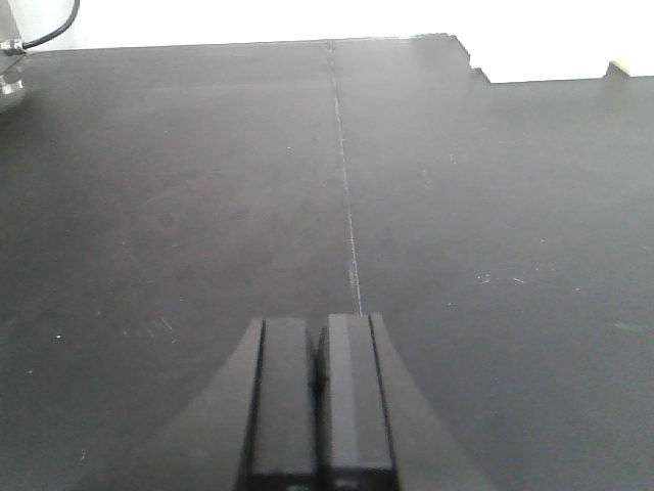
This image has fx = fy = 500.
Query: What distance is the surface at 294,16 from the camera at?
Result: 74.3 cm
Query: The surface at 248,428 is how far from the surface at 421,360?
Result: 21.9 cm
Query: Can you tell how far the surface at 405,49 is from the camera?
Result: 69.8 cm
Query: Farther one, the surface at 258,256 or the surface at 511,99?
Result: the surface at 511,99
